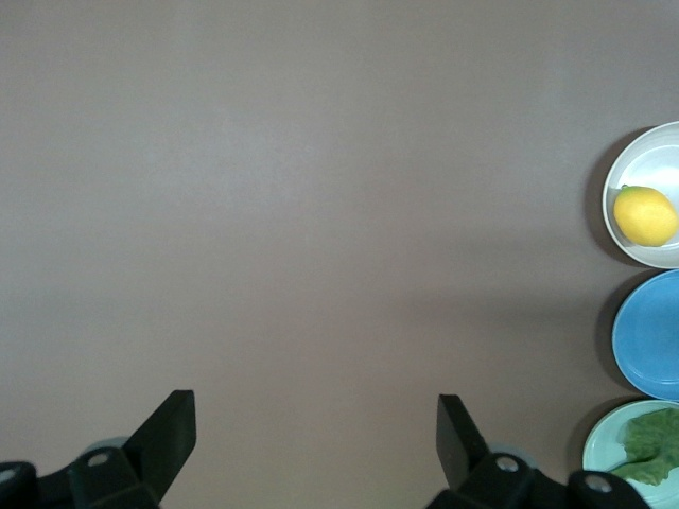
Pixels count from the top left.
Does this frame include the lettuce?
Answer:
yes
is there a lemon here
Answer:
yes
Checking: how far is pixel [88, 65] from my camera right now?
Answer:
around 59.5 centimeters
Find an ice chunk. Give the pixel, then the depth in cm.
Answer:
I can't answer that: there isn't an ice chunk in the photo.
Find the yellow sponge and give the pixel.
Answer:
I don't see a yellow sponge.
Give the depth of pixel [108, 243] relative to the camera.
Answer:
around 63.2 centimeters
